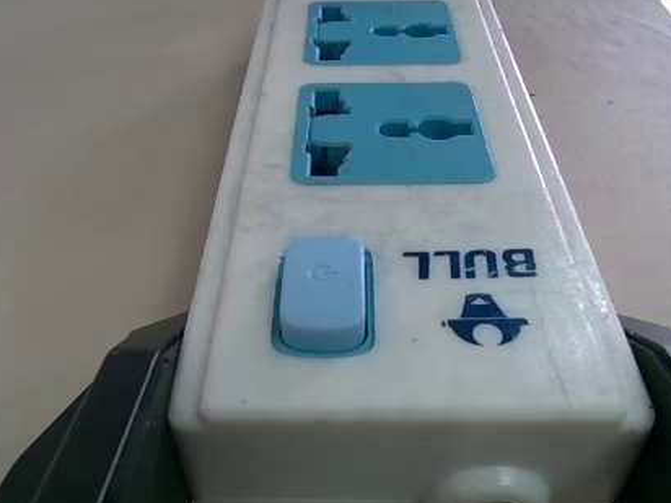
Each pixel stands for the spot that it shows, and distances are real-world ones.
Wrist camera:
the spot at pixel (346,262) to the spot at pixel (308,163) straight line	2.8 cm
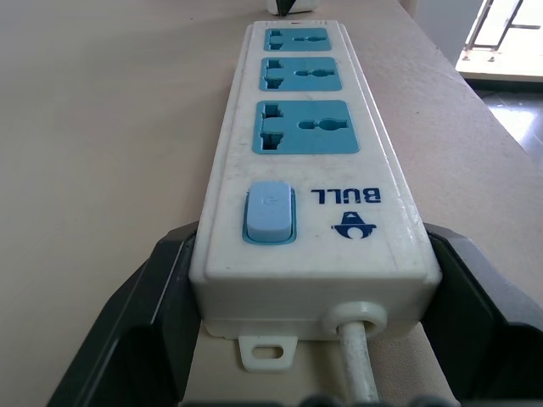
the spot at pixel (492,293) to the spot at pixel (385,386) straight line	4.2 cm
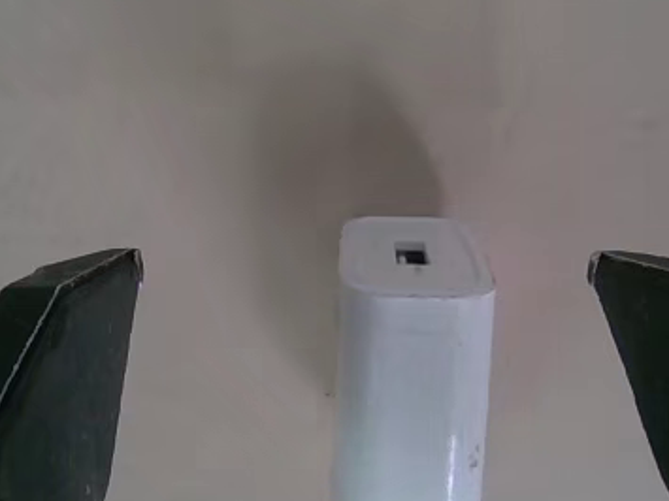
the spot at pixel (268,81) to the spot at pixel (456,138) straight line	3.6 cm
